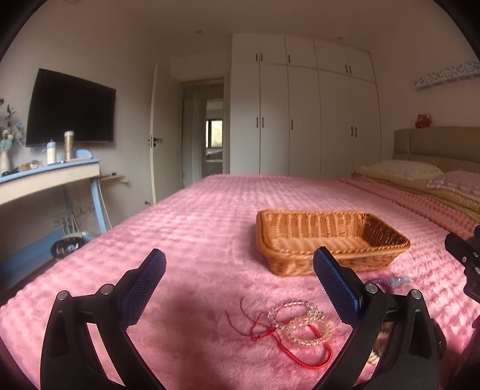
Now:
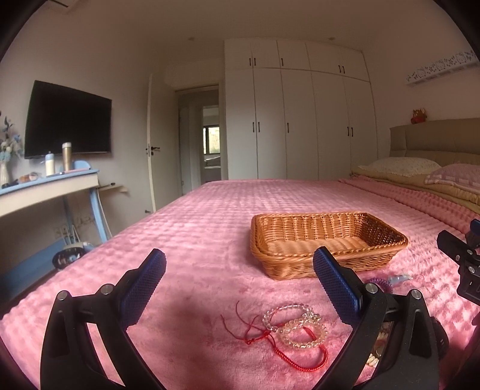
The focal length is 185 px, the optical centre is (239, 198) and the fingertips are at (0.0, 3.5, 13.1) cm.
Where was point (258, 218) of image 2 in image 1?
[263, 213]
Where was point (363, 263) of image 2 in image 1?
[366, 263]
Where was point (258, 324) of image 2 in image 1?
[263, 320]
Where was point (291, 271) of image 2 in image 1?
[296, 268]
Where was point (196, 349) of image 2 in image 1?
[200, 345]
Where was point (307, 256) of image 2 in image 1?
[312, 254]
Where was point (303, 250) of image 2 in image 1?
[307, 247]
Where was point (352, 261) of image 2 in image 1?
[356, 260]
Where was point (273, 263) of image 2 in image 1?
[279, 259]
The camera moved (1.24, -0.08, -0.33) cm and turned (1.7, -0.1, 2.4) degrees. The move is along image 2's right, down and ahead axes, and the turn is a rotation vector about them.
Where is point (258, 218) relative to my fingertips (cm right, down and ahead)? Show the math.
Same point in image 1: (263, 213)
Lens distortion: small
With the camera's turn undone = (263, 213) rotated by (-1.7, 0.1, -2.4) degrees = (264, 218)
Shift in x = 264 - 258 = 6 px, too small to triangulate
Depth: about 39.2 cm
Right of the camera = (x - centre x) * depth / focal length = (258 - 239) * 39.2 / 185 = 4.0 cm
Down from the camera = (y - centre y) * depth / focal length = (218 - 198) * 39.2 / 185 = 4.2 cm
Offset = (right, down, depth) - fingertips = (4.0, 4.2, 39.2) - (0.0, 3.5, 13.1) = (4.0, 0.7, 26.1) cm
If I closed now, would that point be between the fingertips? no
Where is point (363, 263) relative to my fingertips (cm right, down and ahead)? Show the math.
Same point in image 1: (366, 263)
Lens distortion: too large to triangulate
Depth: about 24.3 cm
Right of the camera: about 20.5 cm
Down from the camera: about 10.8 cm
Offset = (right, down, depth) - fingertips = (20.5, 10.8, 24.3) - (0.0, 3.5, 13.1) = (20.5, 7.3, 11.2) cm
If I closed now, would that point be between the fingertips? no
